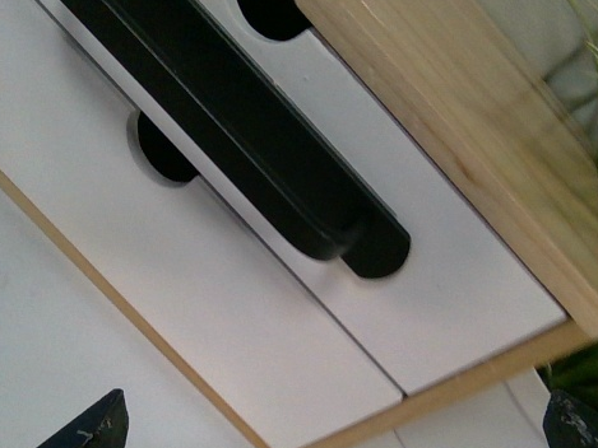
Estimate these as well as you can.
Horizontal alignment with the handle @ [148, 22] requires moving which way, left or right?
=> left
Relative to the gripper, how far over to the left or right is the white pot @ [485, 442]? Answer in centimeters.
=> right: 12.5cm
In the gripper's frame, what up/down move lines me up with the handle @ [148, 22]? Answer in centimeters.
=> up: 6.3cm
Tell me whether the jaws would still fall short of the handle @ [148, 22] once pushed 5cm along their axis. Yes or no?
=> yes
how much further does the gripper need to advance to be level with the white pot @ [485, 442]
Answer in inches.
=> 6.6in
